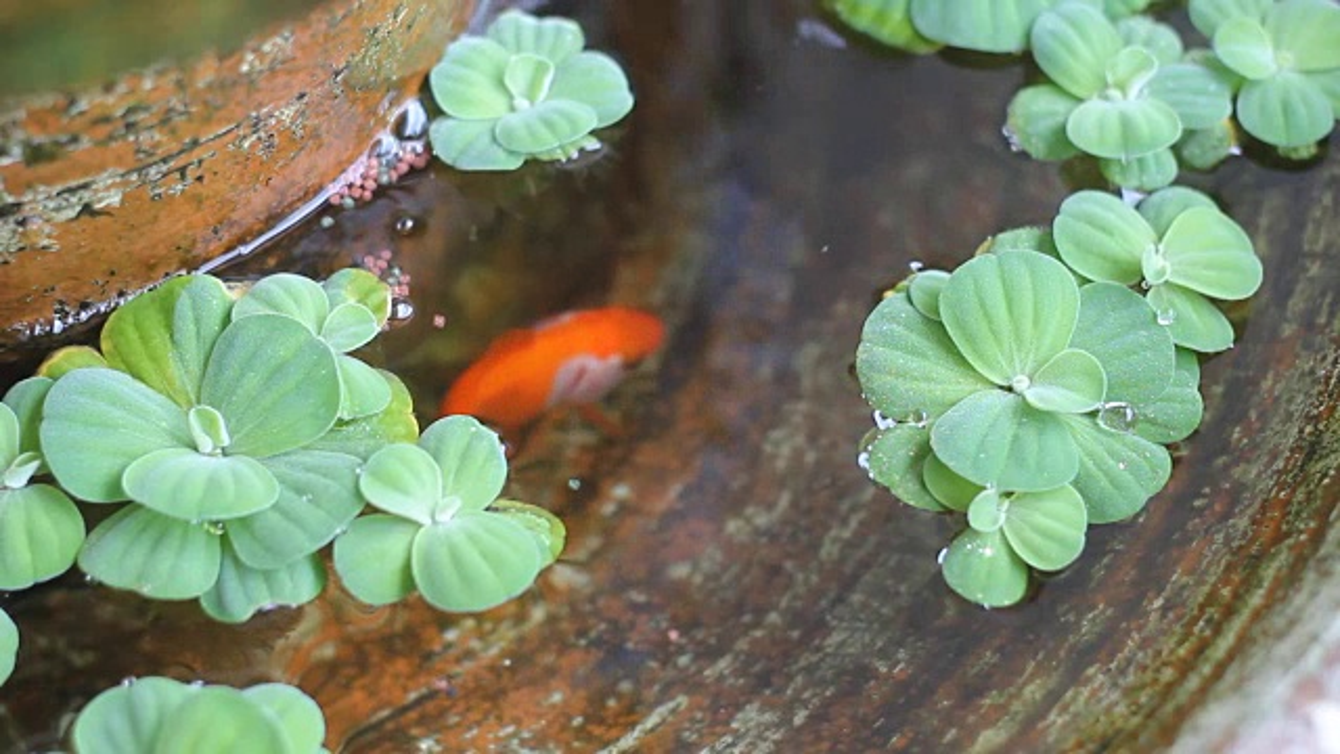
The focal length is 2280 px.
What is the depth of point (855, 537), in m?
0.520
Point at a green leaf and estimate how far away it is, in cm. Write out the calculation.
Pixel: (199, 484)
Edge pixels: (122, 478), (277, 491)
Apparent span = sqrt((277 - 122)**2 + (491 - 478)**2) = 156 px
Real span ~ 3.3 cm
Distance = focal length * real span / apparent span = 2280 * 3.3 / 156 = 48.2 cm
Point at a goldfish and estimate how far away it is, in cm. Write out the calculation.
Pixel: (553, 365)
Edge pixels: (442, 409), (662, 323)
Apparent span = sqrt((662 - 442)**2 + (409 - 323)**2) = 236 px
Real span ~ 5.6 cm
Distance = focal length * real span / apparent span = 2280 * 5.6 / 236 = 54.1 cm
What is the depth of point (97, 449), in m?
0.486
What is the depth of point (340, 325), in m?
0.521
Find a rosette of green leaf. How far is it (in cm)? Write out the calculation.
Pixel: (1070, 438)
Edge pixels: (865, 396), (1163, 396)
Apparent span = 1163 - 865 = 298 px
Real span ~ 6.8 cm
Distance = focal length * real span / apparent span = 2280 * 6.8 / 298 = 52.0 cm
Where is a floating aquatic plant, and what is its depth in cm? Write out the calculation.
Pixel: (444, 524)
Edge pixels: (336, 541), (562, 524)
Apparent span = sqrt((562 - 336)**2 + (541 - 524)**2) = 227 px
Real span ~ 4.9 cm
Distance = focal length * real span / apparent span = 2280 * 4.9 / 227 = 49.2 cm
